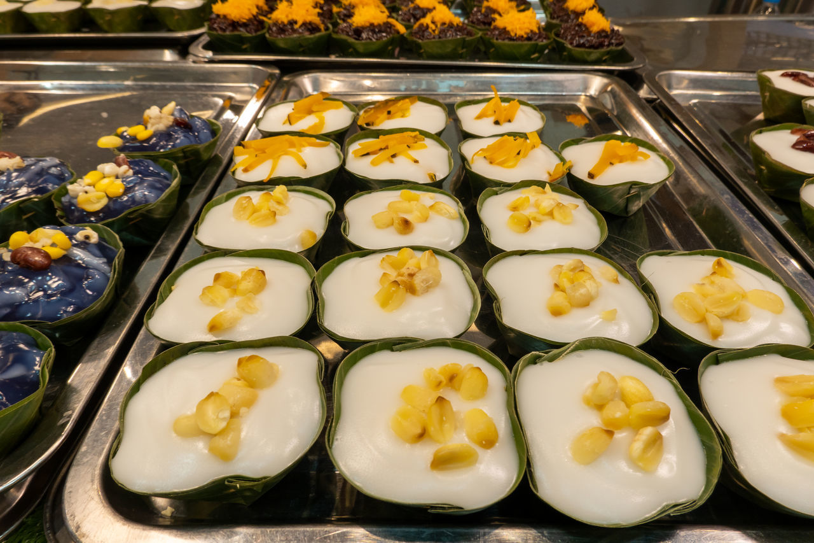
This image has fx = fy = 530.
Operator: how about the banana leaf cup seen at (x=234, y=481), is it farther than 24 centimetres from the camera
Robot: no
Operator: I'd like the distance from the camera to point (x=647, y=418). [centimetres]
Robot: approx. 16.4 centimetres
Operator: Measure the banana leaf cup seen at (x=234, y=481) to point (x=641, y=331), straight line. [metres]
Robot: approx. 0.155 metres
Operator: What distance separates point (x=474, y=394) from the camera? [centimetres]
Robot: approx. 17.4 centimetres
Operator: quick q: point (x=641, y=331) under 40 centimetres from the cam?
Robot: yes
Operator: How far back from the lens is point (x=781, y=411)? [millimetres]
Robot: approx. 175 millimetres
